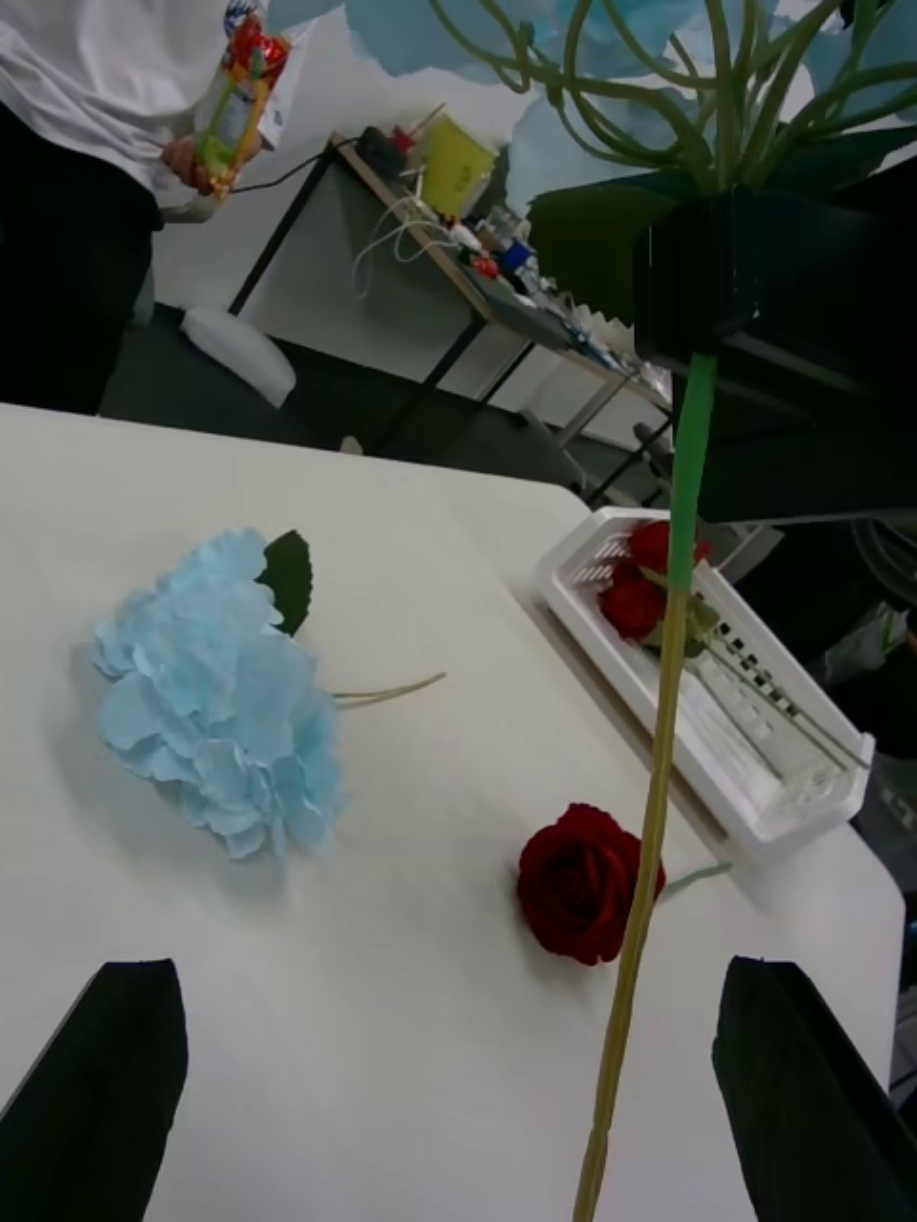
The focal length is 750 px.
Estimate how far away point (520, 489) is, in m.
1.010
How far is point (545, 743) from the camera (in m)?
0.620
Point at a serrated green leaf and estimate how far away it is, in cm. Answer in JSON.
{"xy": [287, 569], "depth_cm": 40.9}
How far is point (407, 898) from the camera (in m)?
0.416
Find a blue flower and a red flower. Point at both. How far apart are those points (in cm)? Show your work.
Blue flower: at (205, 680), depth ≈ 34.0 cm
Red flower: at (577, 884), depth ≈ 45.6 cm
Difference across the image ≈ 23.2 cm
Depth difference = 45.6 − 34.0 = 11.6 cm
Total distance = √(difference across the image² + depth difference²) = √(23.2² + 11.6²) = 25.9 cm
